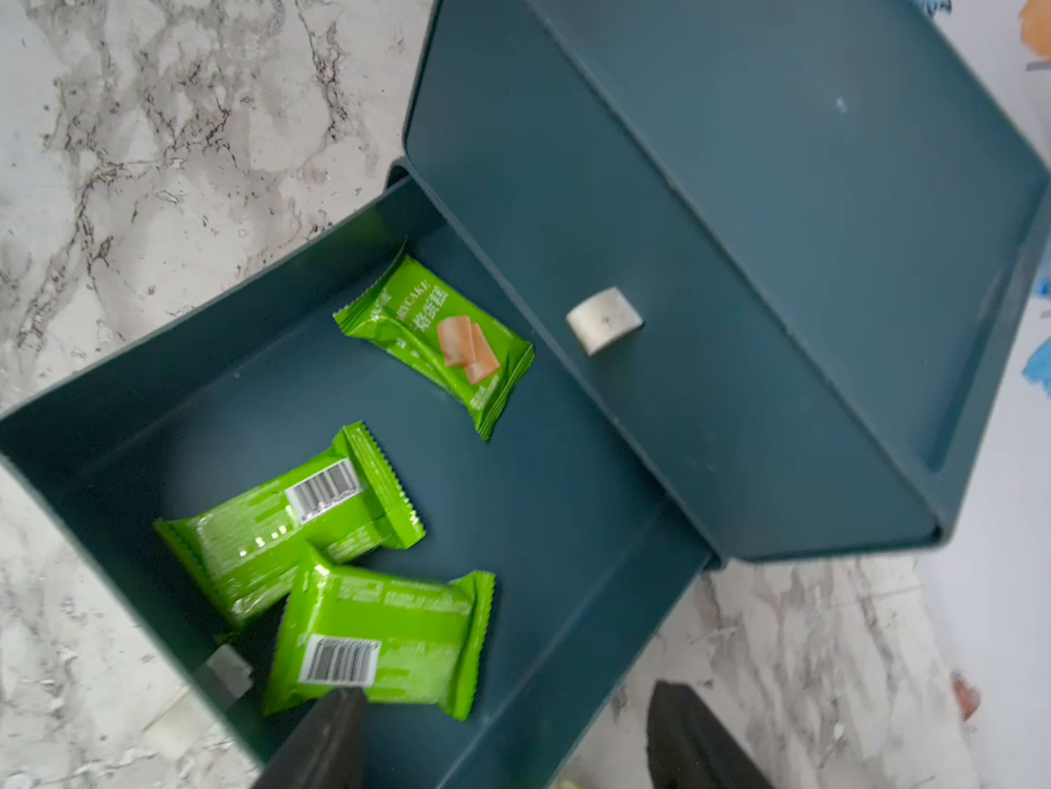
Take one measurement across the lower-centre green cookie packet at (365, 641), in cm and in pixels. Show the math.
True size ≈ 7.7 cm
Edge pixels: (279, 628), (479, 660)
Size in the image = √((479 - 279)² + (660 - 628)²) = 203 px
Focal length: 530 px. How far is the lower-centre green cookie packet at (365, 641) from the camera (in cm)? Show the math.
Distance = focal length · true size / size in the image = 530 · 7.7 / 203 = 20.1 cm
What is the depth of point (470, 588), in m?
0.220
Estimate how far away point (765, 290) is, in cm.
13.3
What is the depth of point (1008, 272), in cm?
18.5
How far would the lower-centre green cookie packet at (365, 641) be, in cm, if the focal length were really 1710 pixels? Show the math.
Distance = focal length · true size / size in the image = 1710 · 7.7 / 203 = 64.9 cm
